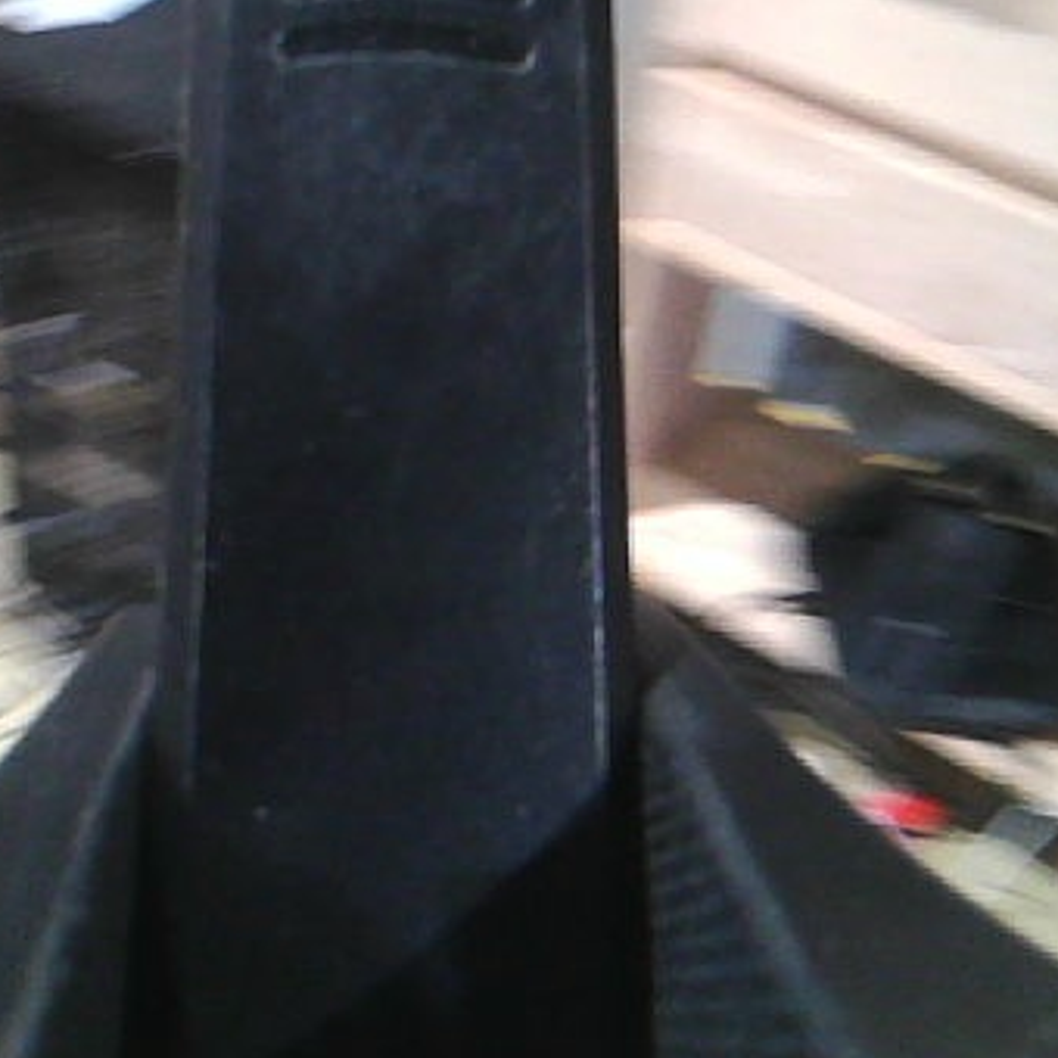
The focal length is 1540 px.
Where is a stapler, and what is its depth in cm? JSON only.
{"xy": [399, 421], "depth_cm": 10.8}
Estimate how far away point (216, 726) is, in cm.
10.1
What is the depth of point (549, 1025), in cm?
9.6
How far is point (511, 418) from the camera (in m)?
0.11
